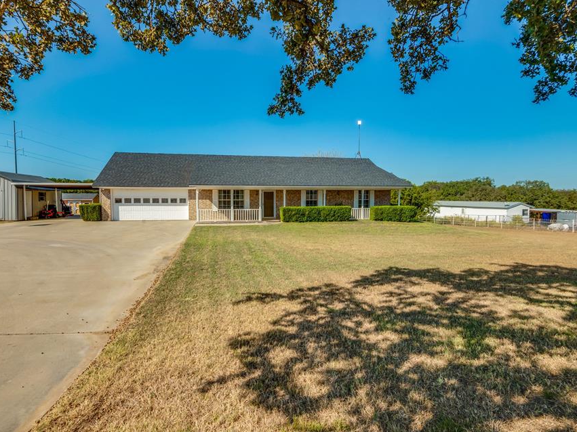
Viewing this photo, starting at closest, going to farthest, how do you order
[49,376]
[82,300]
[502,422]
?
1. [502,422]
2. [49,376]
3. [82,300]

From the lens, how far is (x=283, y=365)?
2738mm

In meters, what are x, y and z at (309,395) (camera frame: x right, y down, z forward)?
(0.17, 1.46, 2.33)

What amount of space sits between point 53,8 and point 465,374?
7.51 meters

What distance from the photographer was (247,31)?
18.6ft

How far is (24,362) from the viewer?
2706 mm

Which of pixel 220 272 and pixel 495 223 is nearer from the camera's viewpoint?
pixel 220 272

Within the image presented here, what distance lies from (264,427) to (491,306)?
4132mm

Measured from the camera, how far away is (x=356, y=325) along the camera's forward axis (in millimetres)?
3709

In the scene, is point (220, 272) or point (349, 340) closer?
point (349, 340)

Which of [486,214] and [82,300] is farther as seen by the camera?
[486,214]

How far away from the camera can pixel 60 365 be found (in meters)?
2.68

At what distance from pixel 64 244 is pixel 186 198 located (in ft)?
36.1

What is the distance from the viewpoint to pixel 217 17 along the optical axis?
536cm

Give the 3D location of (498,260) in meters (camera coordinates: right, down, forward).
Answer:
(5.82, 1.25, 8.32)

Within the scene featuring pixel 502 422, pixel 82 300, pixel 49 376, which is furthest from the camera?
pixel 82 300

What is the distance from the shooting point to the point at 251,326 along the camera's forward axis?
3.61m

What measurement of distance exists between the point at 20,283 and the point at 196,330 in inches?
172

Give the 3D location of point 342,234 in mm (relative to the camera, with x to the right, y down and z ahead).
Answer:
(2457, 881, 13492)

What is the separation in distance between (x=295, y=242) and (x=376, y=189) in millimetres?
12453

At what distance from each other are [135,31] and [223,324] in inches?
209

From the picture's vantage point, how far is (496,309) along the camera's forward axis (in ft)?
14.3

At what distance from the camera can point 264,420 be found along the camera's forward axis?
2045mm
